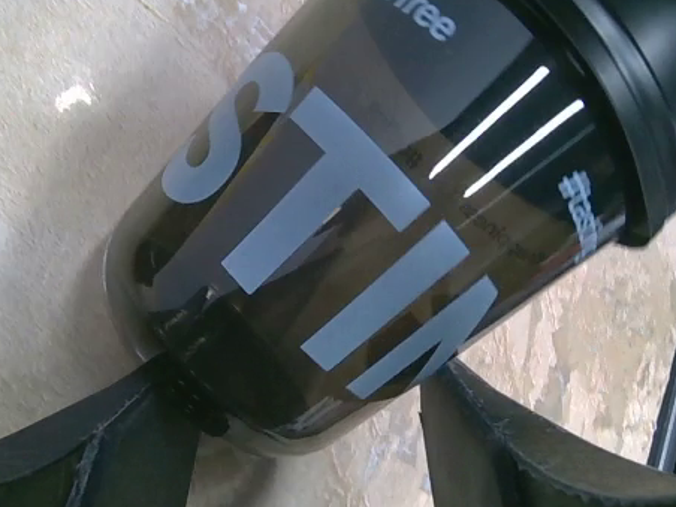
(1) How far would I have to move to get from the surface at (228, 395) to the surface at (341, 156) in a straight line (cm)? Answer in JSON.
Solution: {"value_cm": 4.7}
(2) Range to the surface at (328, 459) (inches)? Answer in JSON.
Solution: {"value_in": 6.8}
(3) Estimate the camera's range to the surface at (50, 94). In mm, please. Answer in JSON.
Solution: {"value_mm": 141}
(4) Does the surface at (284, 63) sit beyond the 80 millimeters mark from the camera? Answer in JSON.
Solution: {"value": true}
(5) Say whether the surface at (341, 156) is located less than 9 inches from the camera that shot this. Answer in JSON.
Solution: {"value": true}
